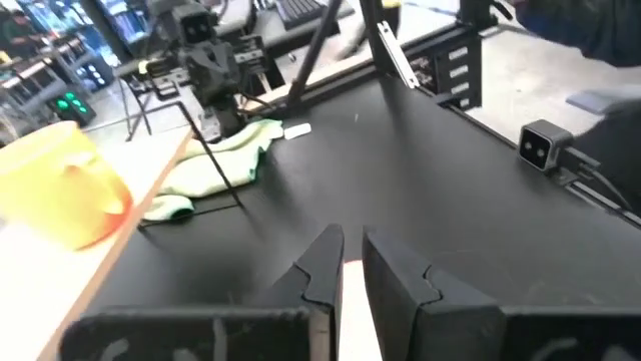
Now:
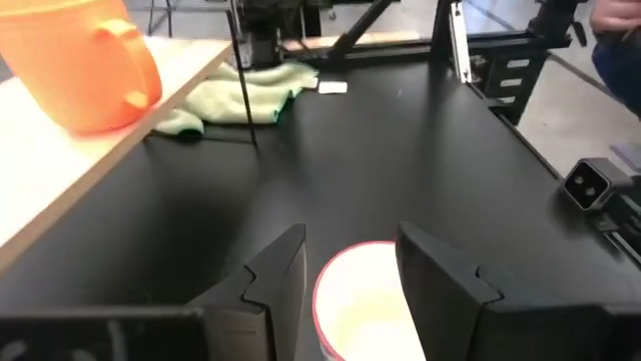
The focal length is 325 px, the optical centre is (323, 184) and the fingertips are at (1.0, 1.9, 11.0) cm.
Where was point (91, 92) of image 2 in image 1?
[76, 215]
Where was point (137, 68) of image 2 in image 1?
[104, 186]
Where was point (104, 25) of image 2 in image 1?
[71, 161]
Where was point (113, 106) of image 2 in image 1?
[99, 219]
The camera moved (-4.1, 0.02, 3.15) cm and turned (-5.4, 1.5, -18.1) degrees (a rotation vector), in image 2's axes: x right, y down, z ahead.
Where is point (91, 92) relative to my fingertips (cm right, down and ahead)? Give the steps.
In image 1: (76, 215)
Lens distortion: small
Without the rotation = (76, 215) rotated by (5.4, -1.5, 18.1) degrees = (68, 103)
Parallax in x = 68 - 91 = -23 px
Pixels from centre = 68 - 323 = -255 px
Depth = (focal length * move right - pixels from centre * move ahead) / parallax = (325 * (-4.1) - (-255) * 3.15) / (-23) = (-1332.5 - (-803.25)) / (-23) = -529.25 / (-23) = 23.0 cm
Right of the camera ~ -16.6 cm
Down from the camera ~ -6.5 cm
Offset = (right, down, depth) - fingertips = (-16.6, -6.5, 23.0) - (1.0, 1.9, 11.0) = (-17.6, -8.4, 12.0) cm
If I closed now, would that point be between the fingertips? no
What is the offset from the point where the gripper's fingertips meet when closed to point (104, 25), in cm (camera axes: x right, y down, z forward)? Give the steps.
In image 1: (71, 161)
Lens distortion: small
Without the rotation = (71, 161) rotated by (5.4, -1.5, 18.1) degrees = (77, 47)
Parallax in x = 77 - 104 = -27 px
Pixels from centre = 77 - 323 = -246 px
Depth = (focal length * move right - pixels from centre * move ahead) / parallax = (325 * (-4.1) - (-246) * 3.15) / (-27) = (-1332.5 - (-774.9)) / (-27) = -557.6 / (-27) = 20.7 cm
Right of the camera ~ -14.1 cm
Down from the camera ~ -10.2 cm
Offset = (right, down, depth) - fingertips = (-14.1, -10.2, 20.7) - (1.0, 1.9, 11.0) = (-15.1, -12.1, 9.7) cm
If I closed now, would that point be between the fingertips? no
